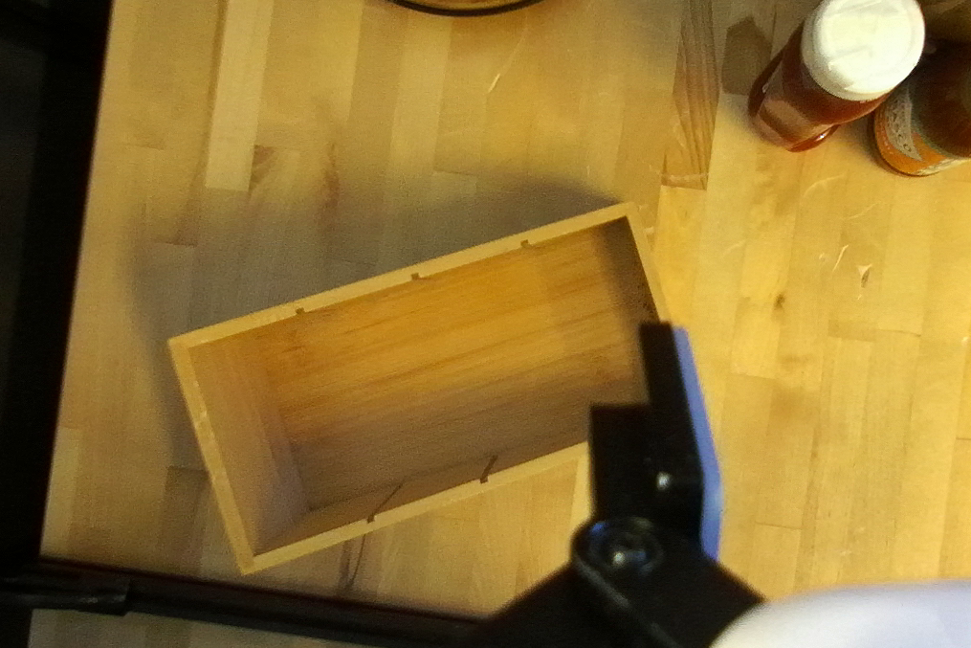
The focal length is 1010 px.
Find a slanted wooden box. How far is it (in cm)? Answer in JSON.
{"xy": [386, 394], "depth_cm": 61.4}
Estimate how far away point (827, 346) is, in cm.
61.3
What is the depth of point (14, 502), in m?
0.835
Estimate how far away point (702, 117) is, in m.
0.616
